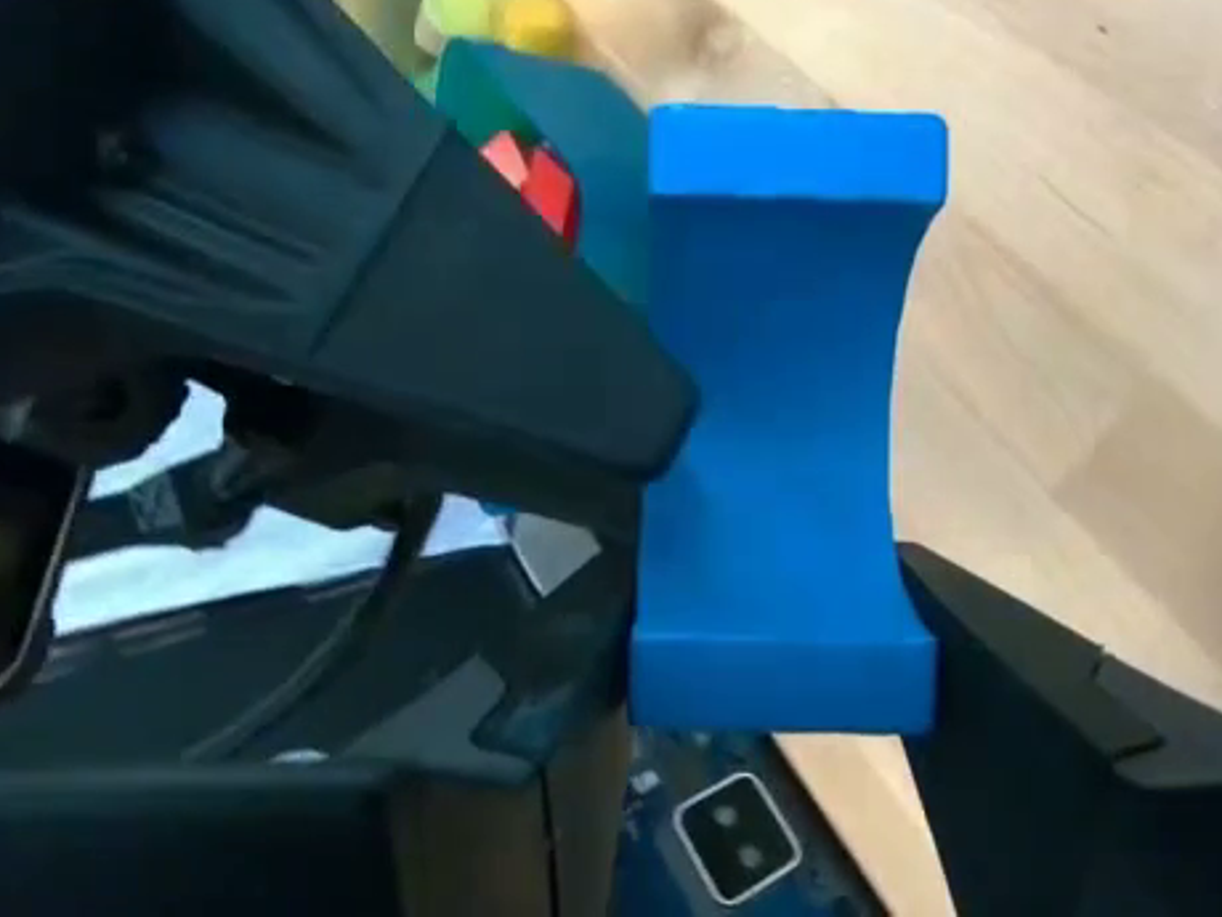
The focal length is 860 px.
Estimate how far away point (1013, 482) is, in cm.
26.1
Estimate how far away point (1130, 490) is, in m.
0.23
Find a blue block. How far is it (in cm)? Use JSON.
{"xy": [790, 415], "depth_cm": 10.1}
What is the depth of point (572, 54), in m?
0.40
